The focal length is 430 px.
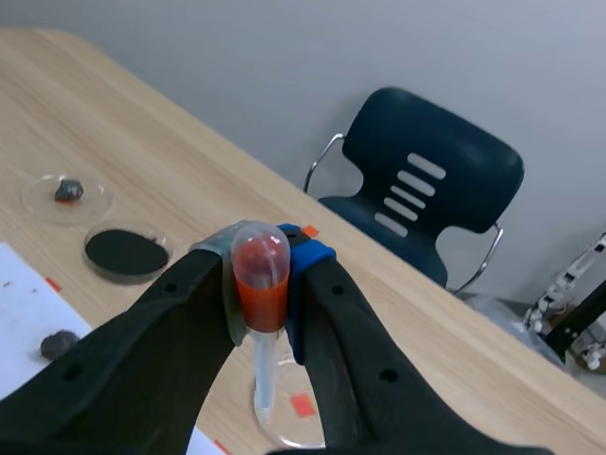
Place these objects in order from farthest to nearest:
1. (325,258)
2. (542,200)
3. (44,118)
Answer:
(542,200) → (44,118) → (325,258)

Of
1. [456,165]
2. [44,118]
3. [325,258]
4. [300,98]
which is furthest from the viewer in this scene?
[300,98]

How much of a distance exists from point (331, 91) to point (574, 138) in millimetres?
788

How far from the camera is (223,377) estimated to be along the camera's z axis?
378mm

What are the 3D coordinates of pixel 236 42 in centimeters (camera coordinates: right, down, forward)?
(-16.9, -47.4, 109.5)

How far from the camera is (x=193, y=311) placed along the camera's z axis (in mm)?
89

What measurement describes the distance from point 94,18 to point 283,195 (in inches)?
30.51

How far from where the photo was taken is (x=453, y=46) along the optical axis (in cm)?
112.9

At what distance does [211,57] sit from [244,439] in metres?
1.006

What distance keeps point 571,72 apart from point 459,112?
0.314 metres

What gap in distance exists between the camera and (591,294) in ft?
5.175

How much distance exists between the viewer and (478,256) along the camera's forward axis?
1.592 m

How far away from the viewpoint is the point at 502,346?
547 mm

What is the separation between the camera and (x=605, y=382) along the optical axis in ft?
5.642

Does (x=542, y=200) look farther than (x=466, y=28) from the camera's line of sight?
Yes

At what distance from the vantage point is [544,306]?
1652 millimetres

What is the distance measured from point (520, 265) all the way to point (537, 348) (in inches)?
12.65

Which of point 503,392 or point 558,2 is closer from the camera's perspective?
point 503,392

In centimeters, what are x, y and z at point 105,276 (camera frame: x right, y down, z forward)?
(-19.3, 4.8, 41.8)

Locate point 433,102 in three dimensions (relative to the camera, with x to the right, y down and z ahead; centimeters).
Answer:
(34.0, -32.6, 111.2)

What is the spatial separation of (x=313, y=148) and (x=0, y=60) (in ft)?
2.676

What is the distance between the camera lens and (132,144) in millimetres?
607
